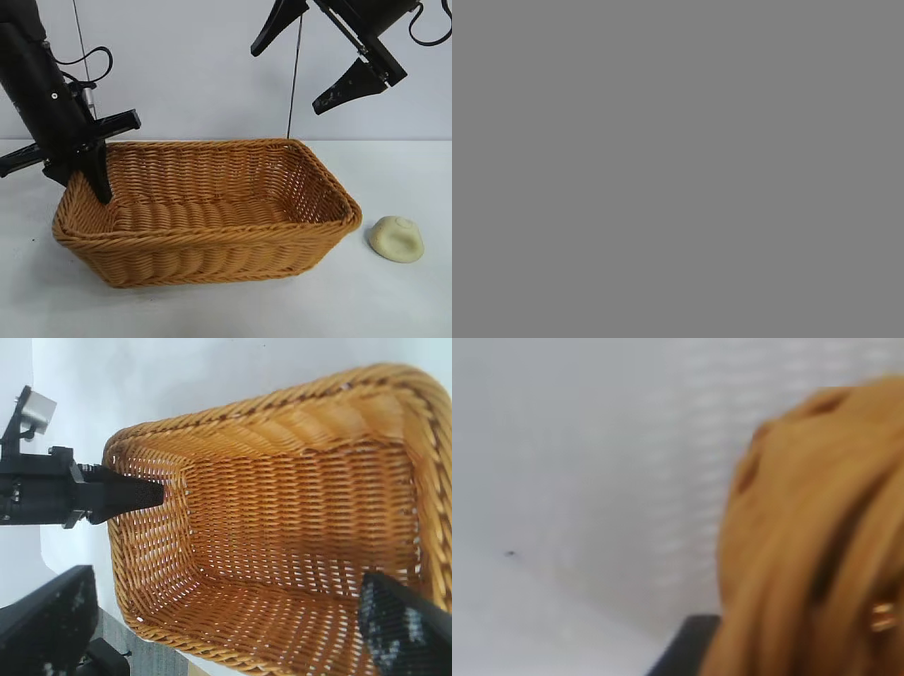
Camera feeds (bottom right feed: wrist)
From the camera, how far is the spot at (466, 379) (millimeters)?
166 millimeters or so.

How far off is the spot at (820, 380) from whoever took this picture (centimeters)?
It's about 18.7 centimeters away.

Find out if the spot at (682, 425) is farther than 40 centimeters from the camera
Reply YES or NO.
NO

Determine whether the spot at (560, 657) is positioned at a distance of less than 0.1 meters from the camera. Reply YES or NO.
NO

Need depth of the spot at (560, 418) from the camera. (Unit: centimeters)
Somewhere near 17.6 centimeters.

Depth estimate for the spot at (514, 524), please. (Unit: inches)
Roughly 7.3 inches from the viewpoint.

